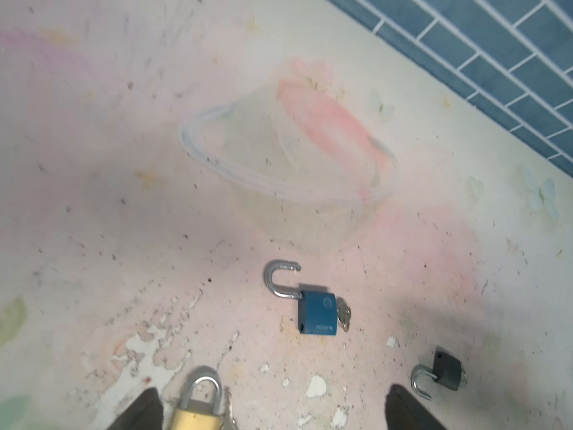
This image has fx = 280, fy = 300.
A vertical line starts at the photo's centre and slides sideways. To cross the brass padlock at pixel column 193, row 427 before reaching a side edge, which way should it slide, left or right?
left
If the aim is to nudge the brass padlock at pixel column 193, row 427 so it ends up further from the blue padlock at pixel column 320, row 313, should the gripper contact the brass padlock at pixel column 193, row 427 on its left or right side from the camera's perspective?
right
